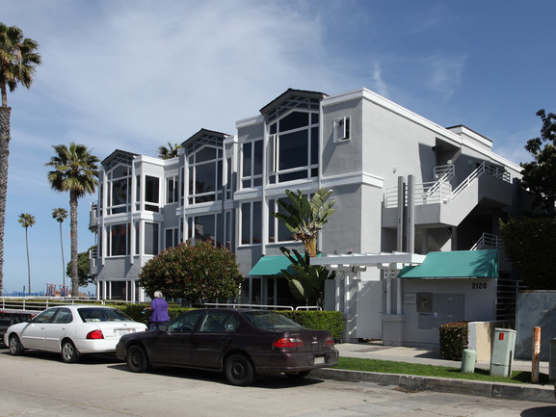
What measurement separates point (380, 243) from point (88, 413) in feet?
51.6

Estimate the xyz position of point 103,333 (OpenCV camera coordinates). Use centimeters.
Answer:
(-403, 289, 1418)

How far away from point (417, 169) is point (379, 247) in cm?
463

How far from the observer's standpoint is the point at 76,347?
46.8 ft

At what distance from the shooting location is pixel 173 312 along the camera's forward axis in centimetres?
2046

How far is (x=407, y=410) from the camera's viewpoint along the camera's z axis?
914cm

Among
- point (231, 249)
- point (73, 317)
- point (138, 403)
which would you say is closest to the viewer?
point (138, 403)

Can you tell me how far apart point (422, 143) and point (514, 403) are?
17308 mm

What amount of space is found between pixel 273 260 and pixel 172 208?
9810mm

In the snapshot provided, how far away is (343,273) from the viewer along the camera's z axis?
65.3ft

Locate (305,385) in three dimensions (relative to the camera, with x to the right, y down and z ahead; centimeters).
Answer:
(53, 335, 1156)

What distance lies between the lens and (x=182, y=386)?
438 inches

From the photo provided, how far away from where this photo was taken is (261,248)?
25.1 m

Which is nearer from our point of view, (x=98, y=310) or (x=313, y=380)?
(x=313, y=380)

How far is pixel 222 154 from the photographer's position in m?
28.9

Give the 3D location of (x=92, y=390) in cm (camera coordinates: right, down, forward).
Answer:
(-320, 313, 1056)

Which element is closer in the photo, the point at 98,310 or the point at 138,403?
the point at 138,403

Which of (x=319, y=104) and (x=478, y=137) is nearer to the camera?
(x=319, y=104)

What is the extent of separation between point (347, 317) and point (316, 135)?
25.8 feet

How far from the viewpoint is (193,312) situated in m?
12.4

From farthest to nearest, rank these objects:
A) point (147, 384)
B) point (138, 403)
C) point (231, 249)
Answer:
point (231, 249) > point (147, 384) > point (138, 403)

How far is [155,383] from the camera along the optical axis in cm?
1143

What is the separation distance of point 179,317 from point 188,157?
1836 centimetres
